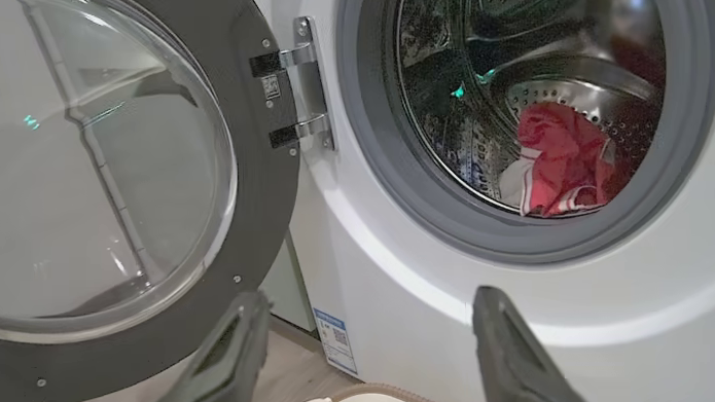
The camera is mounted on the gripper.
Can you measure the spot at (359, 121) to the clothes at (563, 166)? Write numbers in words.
Two hundred thirty-one millimetres.

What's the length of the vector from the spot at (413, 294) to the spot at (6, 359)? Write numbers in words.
Three hundred ninety-seven millimetres.

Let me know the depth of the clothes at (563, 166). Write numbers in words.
Five hundred fifty-two millimetres.

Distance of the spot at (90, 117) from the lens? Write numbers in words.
Four hundred twenty-two millimetres.

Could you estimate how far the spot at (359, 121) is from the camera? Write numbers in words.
Five hundred twenty-nine millimetres.

